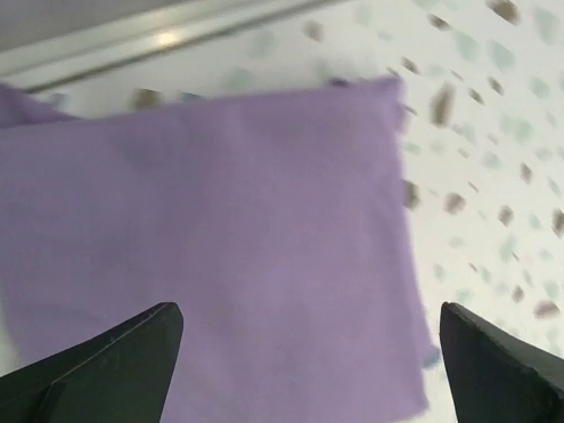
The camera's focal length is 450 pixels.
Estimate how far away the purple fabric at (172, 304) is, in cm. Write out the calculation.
True size ≈ 24.2 cm
Endpoints: (7, 326), (413, 274)
Size in the image = √((413 - 7)² + (326 - 274)²) = 409 px
Distance from the camera = focal length · true size / size in the image = 450 · 24.2 / 409 = 26.6 cm
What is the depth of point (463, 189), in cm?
32.6
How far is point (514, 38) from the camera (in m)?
0.331
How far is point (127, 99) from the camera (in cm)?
23.8
